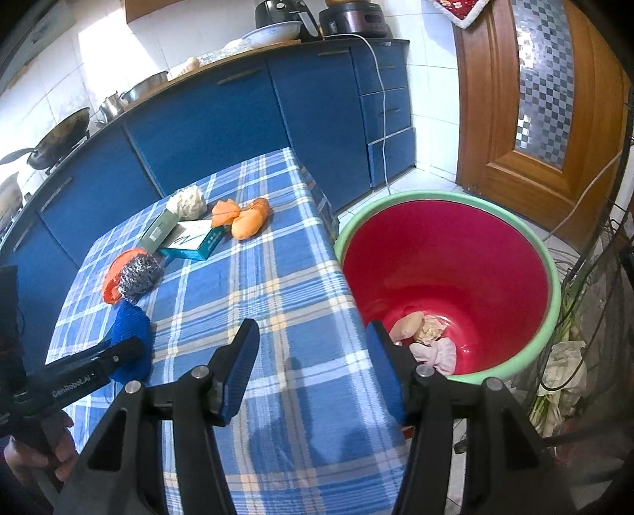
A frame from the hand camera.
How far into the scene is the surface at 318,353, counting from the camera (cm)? About 15.6 centimeters from the camera.
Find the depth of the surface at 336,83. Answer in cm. Approximately 74.8 centimeters.
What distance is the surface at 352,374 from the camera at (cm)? Roughly 14.0 centimeters from the viewpoint.
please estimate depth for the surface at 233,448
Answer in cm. The camera is 11.9 centimeters from the surface at 233,448.
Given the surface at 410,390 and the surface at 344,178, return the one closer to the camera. The surface at 410,390 is the nearer one.
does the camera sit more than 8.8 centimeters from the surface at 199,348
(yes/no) yes
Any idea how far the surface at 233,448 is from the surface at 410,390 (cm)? 12.7 centimeters
